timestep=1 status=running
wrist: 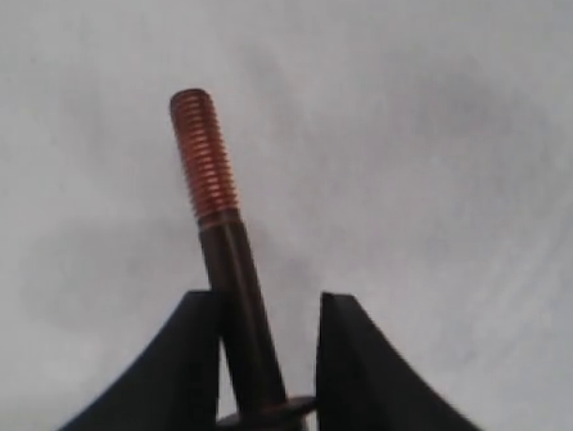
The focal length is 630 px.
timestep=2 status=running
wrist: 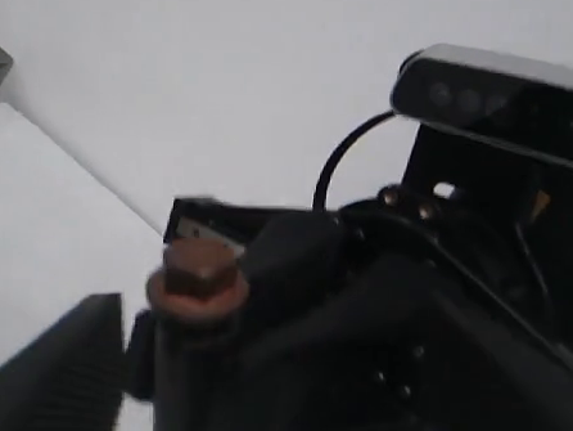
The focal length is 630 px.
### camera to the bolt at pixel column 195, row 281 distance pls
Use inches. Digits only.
4.8

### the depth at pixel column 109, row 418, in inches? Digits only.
4.6

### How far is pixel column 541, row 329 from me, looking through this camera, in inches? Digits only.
6.1

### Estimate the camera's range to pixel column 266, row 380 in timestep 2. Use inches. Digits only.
5.8

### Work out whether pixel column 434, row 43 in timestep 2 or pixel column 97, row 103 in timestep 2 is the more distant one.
pixel column 97, row 103 in timestep 2

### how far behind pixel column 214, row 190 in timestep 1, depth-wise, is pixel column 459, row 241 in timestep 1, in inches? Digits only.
1.7

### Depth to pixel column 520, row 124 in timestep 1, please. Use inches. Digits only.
6.0

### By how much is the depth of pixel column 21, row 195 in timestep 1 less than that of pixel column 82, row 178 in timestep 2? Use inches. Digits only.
21.7

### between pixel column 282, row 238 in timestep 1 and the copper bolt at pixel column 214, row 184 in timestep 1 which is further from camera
pixel column 282, row 238 in timestep 1

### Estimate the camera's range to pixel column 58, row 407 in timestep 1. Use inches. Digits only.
7.7

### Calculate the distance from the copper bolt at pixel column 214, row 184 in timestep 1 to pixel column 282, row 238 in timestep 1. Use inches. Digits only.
2.2

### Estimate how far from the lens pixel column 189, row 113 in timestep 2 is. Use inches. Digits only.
27.8

